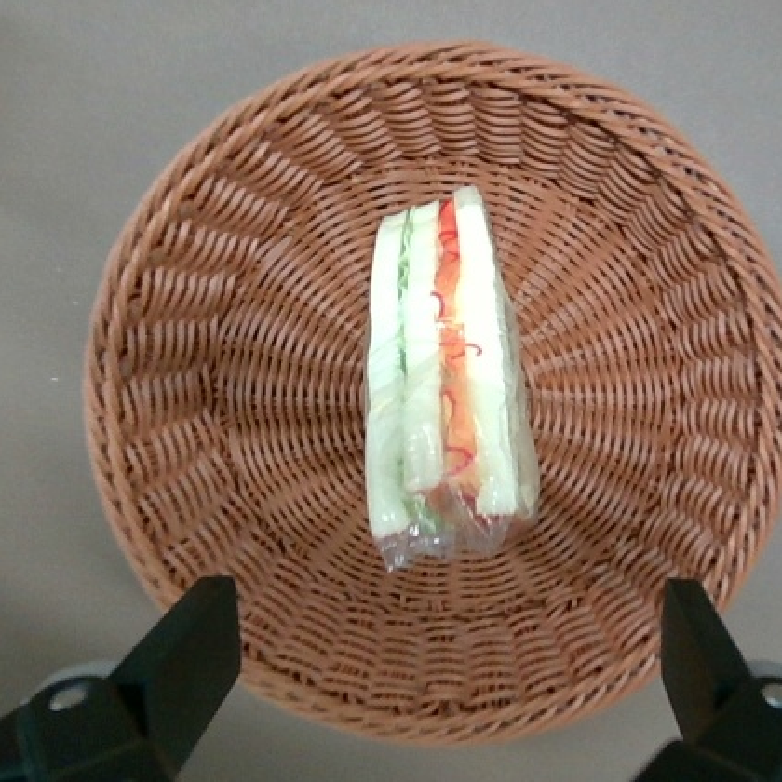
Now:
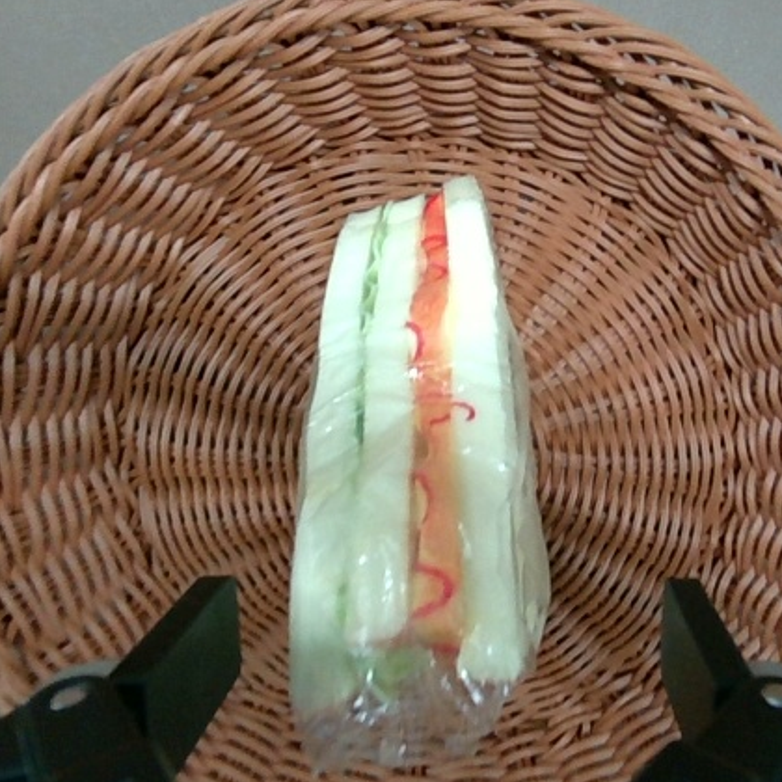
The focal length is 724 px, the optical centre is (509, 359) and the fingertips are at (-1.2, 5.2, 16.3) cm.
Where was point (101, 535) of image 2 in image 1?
[203, 465]
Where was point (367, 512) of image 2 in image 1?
[413, 411]
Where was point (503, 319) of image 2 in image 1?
[500, 289]
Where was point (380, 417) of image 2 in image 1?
[417, 356]
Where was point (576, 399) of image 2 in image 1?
[556, 349]
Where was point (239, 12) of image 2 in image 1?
[304, 75]
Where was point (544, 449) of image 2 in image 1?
[534, 388]
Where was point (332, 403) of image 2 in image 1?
[383, 348]
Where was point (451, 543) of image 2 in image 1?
[469, 430]
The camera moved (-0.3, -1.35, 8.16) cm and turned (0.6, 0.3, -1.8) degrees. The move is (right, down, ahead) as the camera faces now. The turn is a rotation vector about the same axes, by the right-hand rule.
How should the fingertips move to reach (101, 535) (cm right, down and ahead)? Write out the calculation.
Match in image 1: (203, 465)
Lens distortion: small
Without the rotation = (203, 465) rotated by (-0.6, -0.3, 1.8) degrees = (195, 463)
Disparity in x = 195 - 101 = 94 px
Pixels from centre = 195 - 509 = -314 px
Depth = (focal length * move right - pixels from centre * move ahead) / disparity = (724 * (-0.3) - (-314) * 8.16) / 94 = (-217.2 - (-2562.24)) / 94 = 2345.04 / 94 = 24.9 cm
Right of the camera ~ -14.2 cm
Down from the camera ~ 6.1 cm
Offset = (right, down, depth) - fingertips = (-14.2, 6.1, 24.9) - (-1.2, 5.2, 16.3) = (-13.0, 0.9, 8.6) cm
Would the fingertips close on that exact spot? no
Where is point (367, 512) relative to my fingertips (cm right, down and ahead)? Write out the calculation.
Match in image 1: (413, 411)
Lens distortion: small
Without the rotation = (413, 411) rotated by (-0.6, -0.3, 1.8) degrees = (407, 416)
Disparity in y = 416 - 512 = -96 px
Pixels from centre = 416 - 359 = 57 px
Depth = (focal length * move down - pixels from centre * move ahead) / disparity = (724 * (-1.35) - 57 * 8.16) / (-96) = (-977.4 - 465.12) / (-96) = -1442.52 / (-96) = 15.0 cm
Right of the camera = (x - centre x) * depth / focal length = (367 - 509) * 15.0 / 724 = -2.9 cm
Down from the camera = (y - centre y) * depth / focal length = (512 - 359) * 15.0 / 724 = 3.2 cm
Offset = (right, down, depth) - fingertips = (-2.9, 3.2, 15.0) - (-1.2, 5.2, 16.3) = (-1.7, -2.0, -1.3) cm
Would the fingertips close on that exact spot? no
